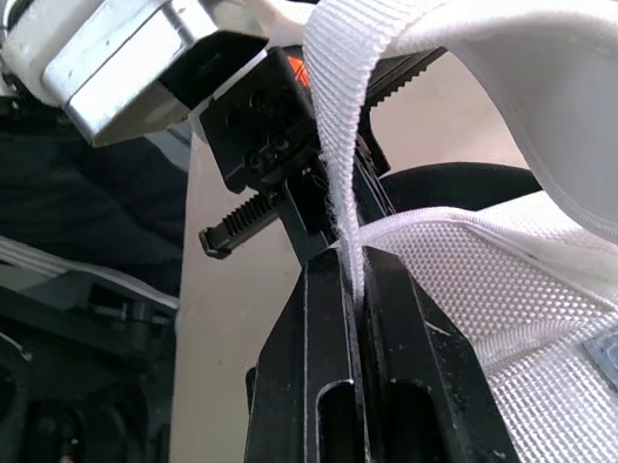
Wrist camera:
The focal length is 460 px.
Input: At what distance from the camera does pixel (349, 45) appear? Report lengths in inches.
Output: Pixel (349, 45) lies at roughly 2.7 in from the camera.
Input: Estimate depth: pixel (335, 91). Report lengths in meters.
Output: The depth of pixel (335, 91) is 0.072 m.
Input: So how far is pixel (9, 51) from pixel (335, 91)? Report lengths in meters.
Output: The estimated distance from pixel (335, 91) to pixel (9, 51) is 0.071 m.
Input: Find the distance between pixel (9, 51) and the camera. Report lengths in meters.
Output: From the viewpoint of this photo, pixel (9, 51) is 0.095 m away.
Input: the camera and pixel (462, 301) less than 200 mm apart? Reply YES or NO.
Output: YES
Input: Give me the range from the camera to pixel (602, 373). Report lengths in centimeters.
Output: Pixel (602, 373) lies at roughly 8.5 cm from the camera.
